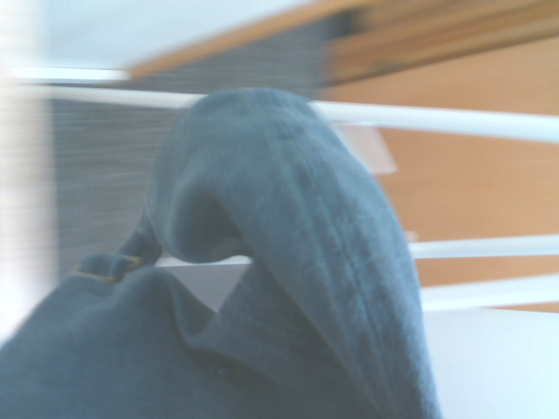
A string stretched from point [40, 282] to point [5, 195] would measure 0.074 meters.
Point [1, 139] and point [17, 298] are 0.121 meters apart.
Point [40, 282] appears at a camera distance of 0.422 meters.
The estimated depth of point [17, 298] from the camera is 0.408 meters.
